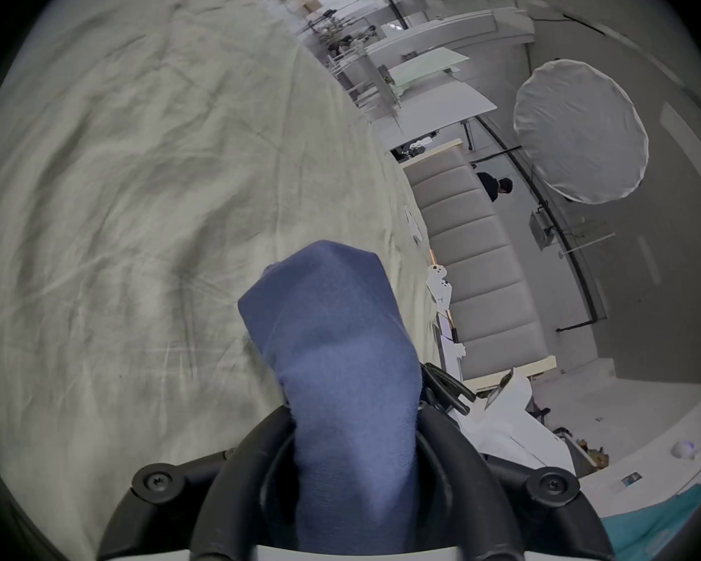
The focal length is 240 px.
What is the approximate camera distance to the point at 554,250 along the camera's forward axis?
468.3 centimetres

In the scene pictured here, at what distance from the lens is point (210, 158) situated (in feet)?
0.454

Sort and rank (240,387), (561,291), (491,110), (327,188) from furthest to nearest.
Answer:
(561,291)
(491,110)
(327,188)
(240,387)

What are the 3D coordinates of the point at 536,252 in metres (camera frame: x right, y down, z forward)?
(4.958, -0.802, 5.035)

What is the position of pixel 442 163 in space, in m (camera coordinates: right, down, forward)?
(0.472, -0.610, 1.071)

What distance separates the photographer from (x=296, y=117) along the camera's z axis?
286 mm

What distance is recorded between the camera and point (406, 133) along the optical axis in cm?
250.4

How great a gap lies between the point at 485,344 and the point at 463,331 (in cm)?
10.3

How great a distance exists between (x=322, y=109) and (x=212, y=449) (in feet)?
1.758

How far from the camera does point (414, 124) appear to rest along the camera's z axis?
98.54 inches

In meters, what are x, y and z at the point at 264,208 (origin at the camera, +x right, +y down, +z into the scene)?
(-0.070, -0.059, 0.180)

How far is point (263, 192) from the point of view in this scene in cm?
18.3

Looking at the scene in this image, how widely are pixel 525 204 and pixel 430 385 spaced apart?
785.6cm

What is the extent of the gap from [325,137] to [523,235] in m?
7.104

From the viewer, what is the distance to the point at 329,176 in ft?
1.049

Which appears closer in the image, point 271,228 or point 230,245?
point 230,245

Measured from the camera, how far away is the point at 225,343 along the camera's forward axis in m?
0.117

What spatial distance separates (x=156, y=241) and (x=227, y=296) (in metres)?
0.052

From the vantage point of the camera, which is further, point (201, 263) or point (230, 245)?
point (230, 245)

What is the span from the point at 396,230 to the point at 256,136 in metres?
0.422

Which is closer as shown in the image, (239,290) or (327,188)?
(239,290)

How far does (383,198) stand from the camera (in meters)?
0.548

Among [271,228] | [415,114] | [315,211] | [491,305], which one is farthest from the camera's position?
[415,114]
